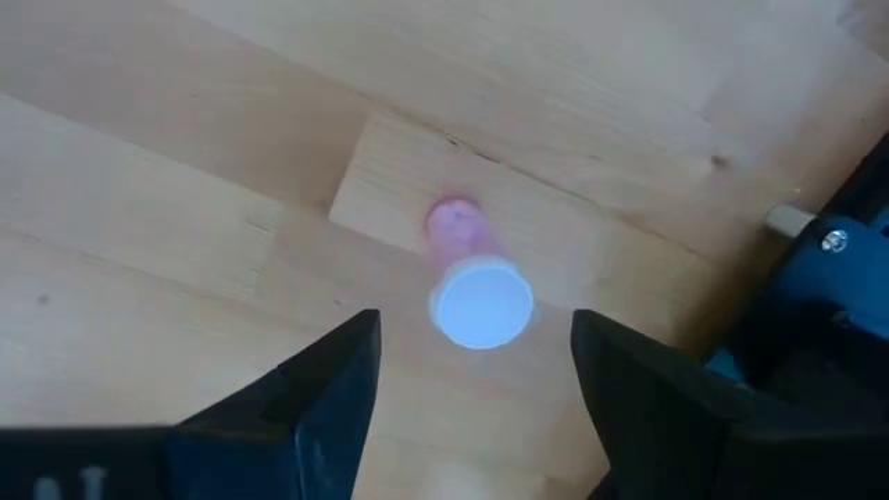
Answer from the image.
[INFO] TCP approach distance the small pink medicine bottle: 0.011 meters
